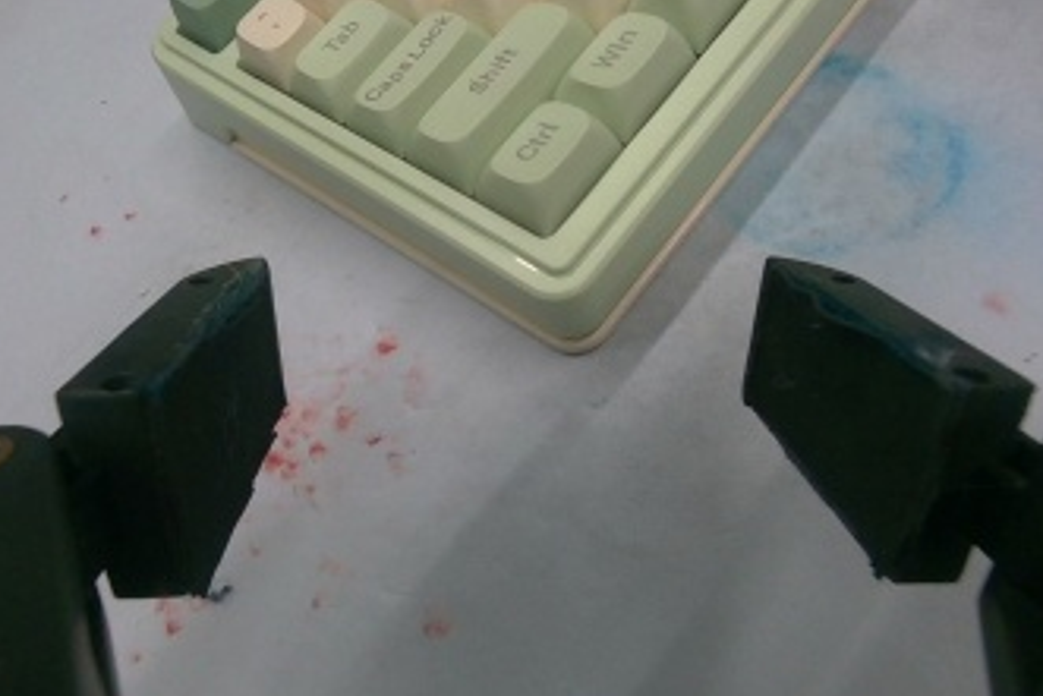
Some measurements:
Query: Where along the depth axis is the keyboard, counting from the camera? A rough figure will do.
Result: ~13 cm
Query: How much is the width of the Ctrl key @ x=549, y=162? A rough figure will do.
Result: ~2 cm
